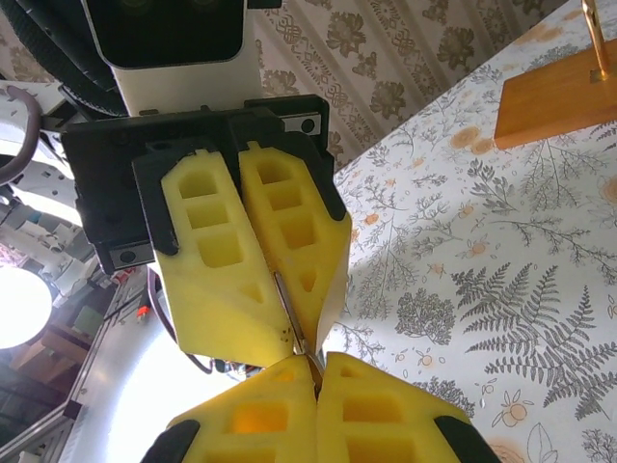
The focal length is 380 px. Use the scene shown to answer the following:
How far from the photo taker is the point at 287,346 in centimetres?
8.8

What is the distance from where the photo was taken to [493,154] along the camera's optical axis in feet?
1.451

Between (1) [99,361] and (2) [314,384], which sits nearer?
(2) [314,384]

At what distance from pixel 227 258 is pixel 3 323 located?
81.7 centimetres

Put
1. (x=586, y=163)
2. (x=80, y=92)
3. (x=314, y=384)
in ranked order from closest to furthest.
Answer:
(x=314, y=384), (x=80, y=92), (x=586, y=163)

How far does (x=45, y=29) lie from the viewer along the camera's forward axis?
15.6cm

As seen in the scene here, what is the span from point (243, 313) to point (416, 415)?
0.142 ft

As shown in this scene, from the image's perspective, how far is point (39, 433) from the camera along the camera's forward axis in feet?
2.329

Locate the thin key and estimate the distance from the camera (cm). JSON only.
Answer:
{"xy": [290, 313], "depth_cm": 9.0}

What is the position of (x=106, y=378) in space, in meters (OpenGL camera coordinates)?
(-0.399, -0.287, -0.726)

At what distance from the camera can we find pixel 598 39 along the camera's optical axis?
367mm

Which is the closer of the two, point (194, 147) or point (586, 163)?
point (194, 147)

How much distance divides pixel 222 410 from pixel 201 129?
0.094m

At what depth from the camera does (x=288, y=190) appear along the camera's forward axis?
113 millimetres

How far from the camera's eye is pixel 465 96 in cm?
56.2

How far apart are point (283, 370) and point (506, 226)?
347mm

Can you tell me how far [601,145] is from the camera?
0.356 meters

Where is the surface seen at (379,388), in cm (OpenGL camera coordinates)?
(1.3, -3.0, -7.3)
